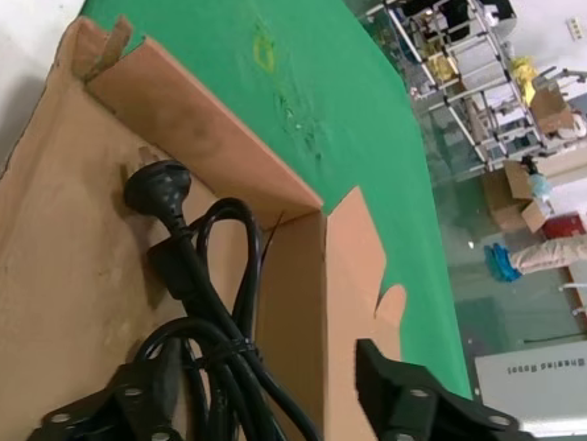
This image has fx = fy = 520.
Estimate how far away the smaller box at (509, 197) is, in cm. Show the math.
Physical size ≈ 60.4 cm
Edge pixels: (498, 169), (522, 228)
Size in pixels = sqrt((522 - 498)^2 + (228 - 169)^2) = 64 px
Depth = focal length * physical size / size in pixels = 520 * 60.4 / 64 = 490.8 cm
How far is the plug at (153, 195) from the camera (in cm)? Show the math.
Physical size ≈ 3.4 cm
Edge pixels: (123, 193), (185, 199)
Size in pixels = sqrt((185 - 123)^2 + (199 - 193)^2) = 62 px
Depth = focal length * physical size / size in pixels = 520 * 3.4 / 62 = 28.5 cm
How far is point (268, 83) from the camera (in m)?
0.49
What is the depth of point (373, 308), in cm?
47.7
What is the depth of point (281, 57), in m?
0.53
